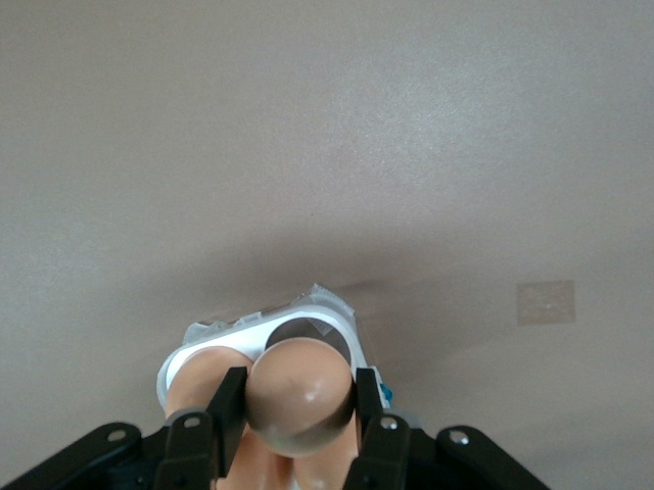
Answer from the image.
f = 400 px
In this image, the depth of the surface at 43,204 is roughly 0.223m.
Of the two, the surface at 217,459 and the surface at 640,237, the farther is the surface at 640,237.
The Euclidean distance from the surface at 274,401 to the surface at 608,241 measures 0.185m.
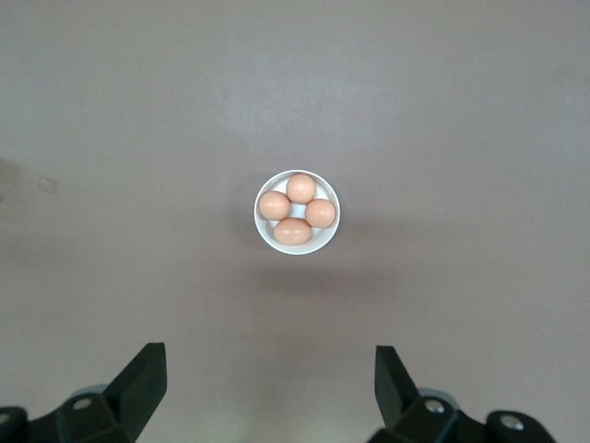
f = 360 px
In this image, the depth of the surface at 148,319 is roughly 0.590m.
The Euclidean distance from the surface at 157,197 to the surface at 148,319 measures 0.206m.
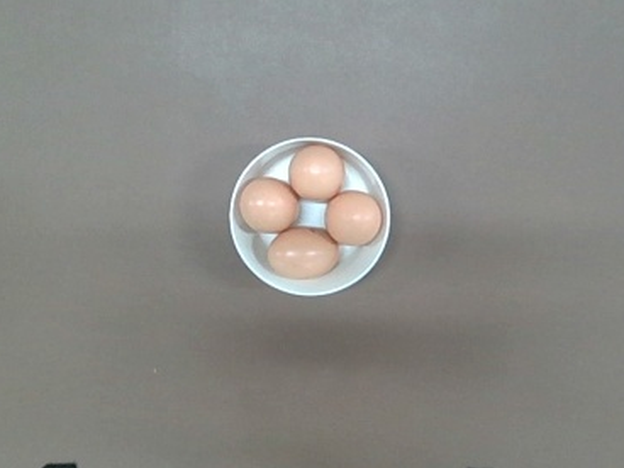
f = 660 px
In this image, the depth of the surface at 380,163 is roughly 0.525m.
The Euclidean distance from the surface at 199,146 to the surface at 499,248 measures 0.257m.
